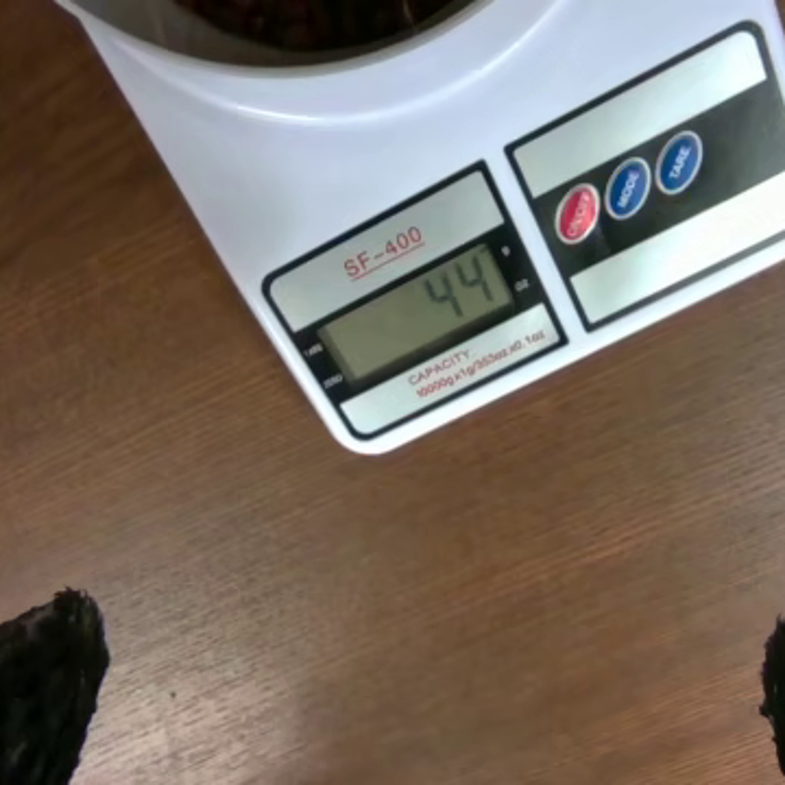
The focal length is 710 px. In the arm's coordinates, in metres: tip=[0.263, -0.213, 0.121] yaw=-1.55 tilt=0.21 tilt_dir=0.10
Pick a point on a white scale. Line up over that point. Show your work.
White scale: at (478, 192)
Spot straight below the gripper: (452, 413)
Offset right in the picture ≈ 0.006 m
Offset up in the picture ≈ 0.061 m
Picture right, in the arm's axes = (cos(yaw), sin(yaw)) = (cos(-1.55), sin(-1.55)) = (0.021, -1.000)
Picture up, in the arm's axes = (-sin(yaw), cos(yaw)) = (1.000, 0.021)
Move = offset right * picture right + offset up * picture up = 0.006 * (0.021, -1.000) + 0.061 * (1.000, 0.021) = (0.061, -0.005) m
Target = tip + move = (0.263, -0.213) + (0.061, -0.005) = (0.324, -0.218) m
Length of the move = sqrt(0.061^2 + (-0.005)^2) = 0.061 m
Already lined up (within 0.02 m)? 0.061 >= 0.02, so no
